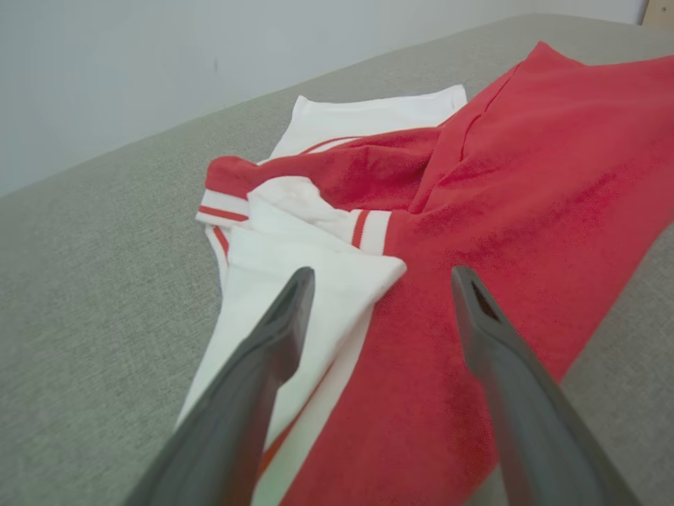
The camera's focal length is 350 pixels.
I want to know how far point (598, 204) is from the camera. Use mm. It's 146 mm away.
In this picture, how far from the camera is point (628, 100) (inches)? It's roughly 7.4 in from the lens.
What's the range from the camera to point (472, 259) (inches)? Roughly 5.3 in from the viewpoint.
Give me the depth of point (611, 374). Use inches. The camera is 4.4 in from point (611, 374).
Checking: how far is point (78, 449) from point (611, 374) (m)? Just about 0.190 m.
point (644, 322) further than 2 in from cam yep
